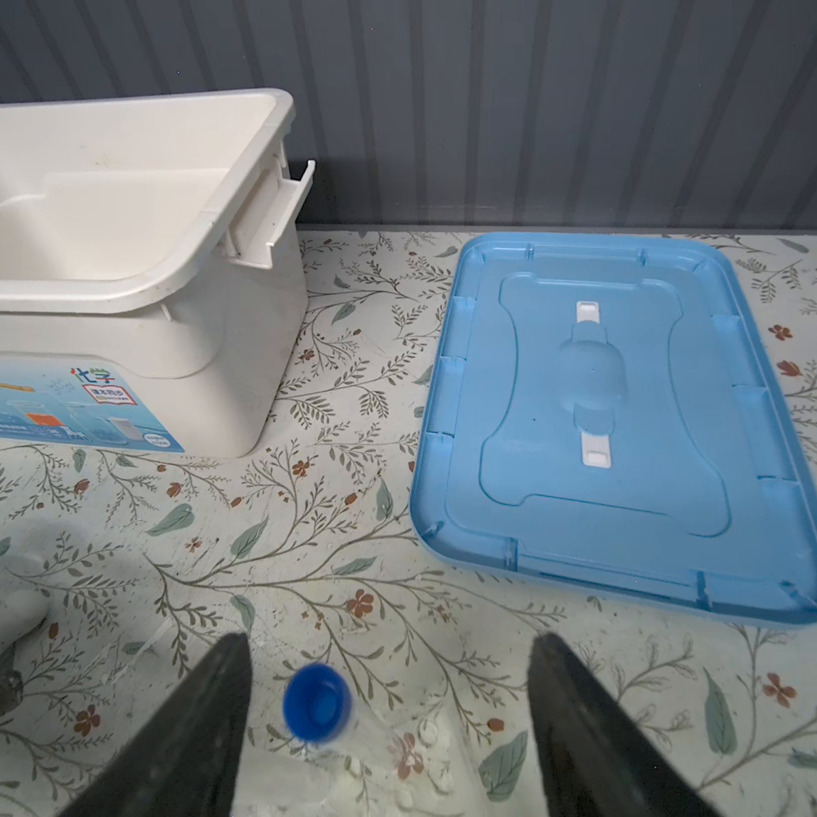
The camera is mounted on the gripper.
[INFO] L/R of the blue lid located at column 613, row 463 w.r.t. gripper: right
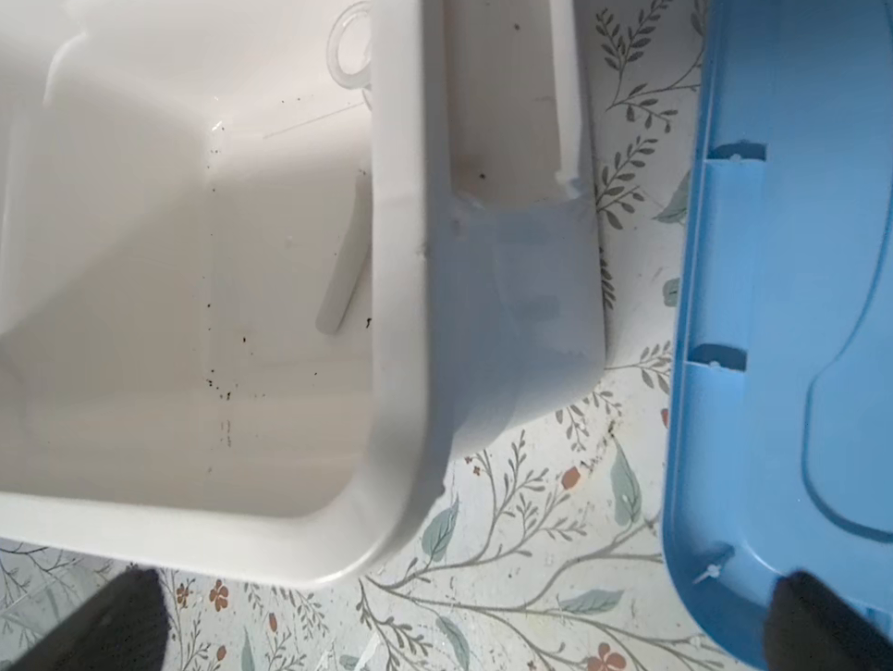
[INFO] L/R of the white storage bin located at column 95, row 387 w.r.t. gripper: left
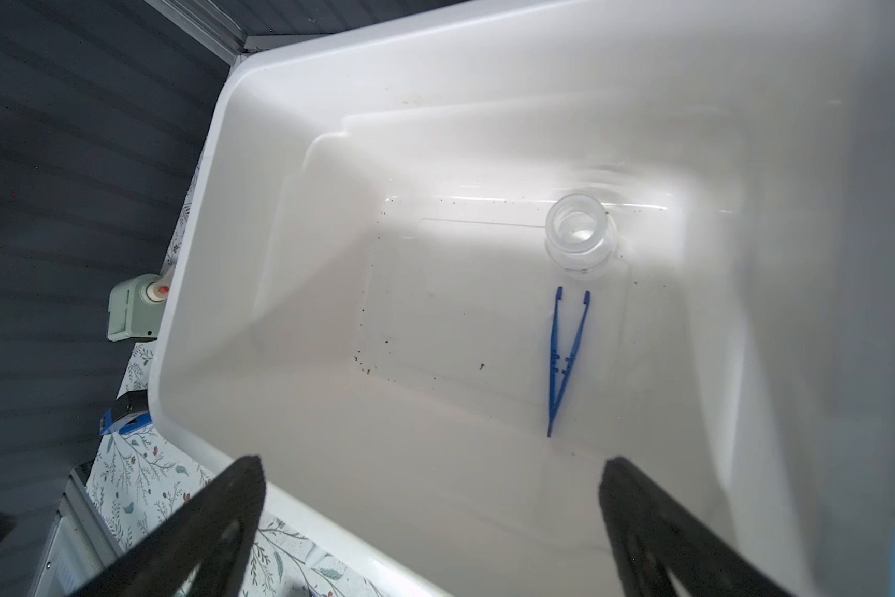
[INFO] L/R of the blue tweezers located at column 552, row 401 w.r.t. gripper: right
